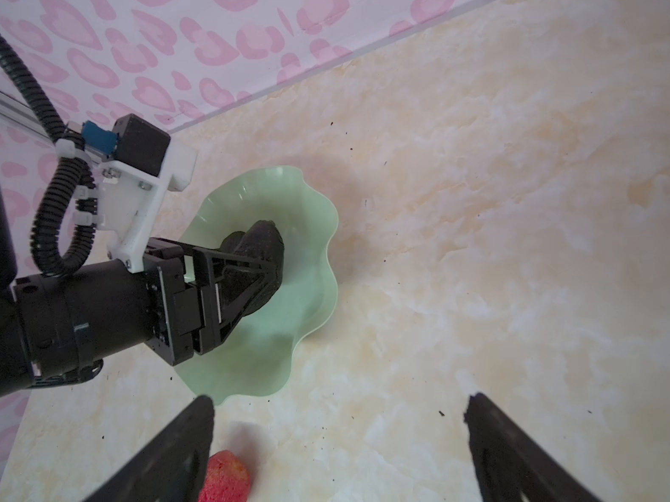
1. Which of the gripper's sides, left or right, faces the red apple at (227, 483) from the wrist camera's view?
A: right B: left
B: left
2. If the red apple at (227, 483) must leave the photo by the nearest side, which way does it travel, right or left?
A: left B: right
A: left
